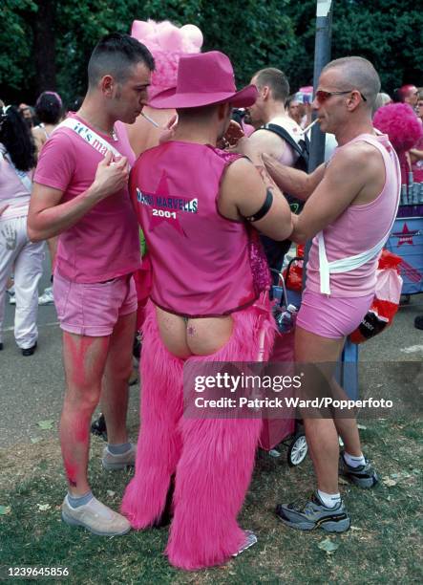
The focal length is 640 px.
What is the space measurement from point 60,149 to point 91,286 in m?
0.60

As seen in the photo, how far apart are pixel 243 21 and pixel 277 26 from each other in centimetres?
163

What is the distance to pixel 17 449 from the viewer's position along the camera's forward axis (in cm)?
373

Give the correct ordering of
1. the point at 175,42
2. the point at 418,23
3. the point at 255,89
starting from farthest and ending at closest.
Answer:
the point at 418,23 > the point at 175,42 > the point at 255,89

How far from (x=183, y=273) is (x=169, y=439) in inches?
30.6

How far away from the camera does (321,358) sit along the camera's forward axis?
2865mm

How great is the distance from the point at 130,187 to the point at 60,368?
2.63 meters

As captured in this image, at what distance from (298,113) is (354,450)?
8.15m

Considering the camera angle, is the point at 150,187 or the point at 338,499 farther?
the point at 338,499

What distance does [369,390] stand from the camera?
4.36m

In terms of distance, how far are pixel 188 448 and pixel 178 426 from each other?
0.16m

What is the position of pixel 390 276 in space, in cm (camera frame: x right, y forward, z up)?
(94, 333, 8)

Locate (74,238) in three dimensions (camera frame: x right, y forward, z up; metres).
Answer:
(-0.58, 2.71, 0.23)

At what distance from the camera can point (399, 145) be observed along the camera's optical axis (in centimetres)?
553

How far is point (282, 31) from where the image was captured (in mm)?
18375

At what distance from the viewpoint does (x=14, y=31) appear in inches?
508

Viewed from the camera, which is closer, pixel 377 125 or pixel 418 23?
pixel 377 125

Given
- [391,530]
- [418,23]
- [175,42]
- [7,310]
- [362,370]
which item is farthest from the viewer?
[418,23]

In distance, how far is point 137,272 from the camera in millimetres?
3436

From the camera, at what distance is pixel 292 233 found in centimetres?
264

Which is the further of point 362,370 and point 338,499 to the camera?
point 362,370

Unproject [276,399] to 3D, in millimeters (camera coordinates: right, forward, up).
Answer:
(319, 3123, -523)

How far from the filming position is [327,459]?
290 centimetres
